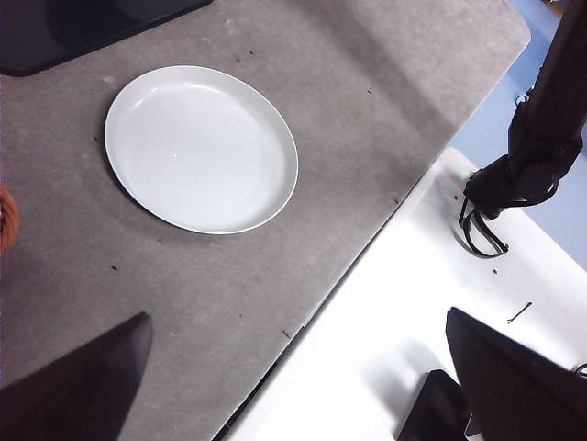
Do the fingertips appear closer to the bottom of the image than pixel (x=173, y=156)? yes
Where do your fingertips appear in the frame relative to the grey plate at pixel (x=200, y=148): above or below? below
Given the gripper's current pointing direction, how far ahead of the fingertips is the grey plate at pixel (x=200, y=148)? about 0.311 meters
